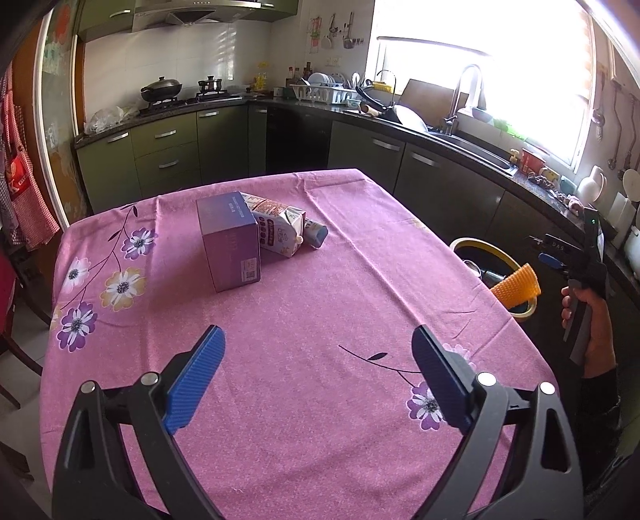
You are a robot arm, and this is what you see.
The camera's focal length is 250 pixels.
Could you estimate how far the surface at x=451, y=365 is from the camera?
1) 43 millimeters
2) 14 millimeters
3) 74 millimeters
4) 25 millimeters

3)

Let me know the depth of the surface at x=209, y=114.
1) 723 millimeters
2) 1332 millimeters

2)

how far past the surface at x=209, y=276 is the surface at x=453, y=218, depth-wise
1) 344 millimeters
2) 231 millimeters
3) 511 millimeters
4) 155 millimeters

3)

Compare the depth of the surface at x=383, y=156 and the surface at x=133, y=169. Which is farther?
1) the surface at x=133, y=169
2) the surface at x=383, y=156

1)

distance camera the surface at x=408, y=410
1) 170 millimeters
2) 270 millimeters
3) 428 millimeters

1)

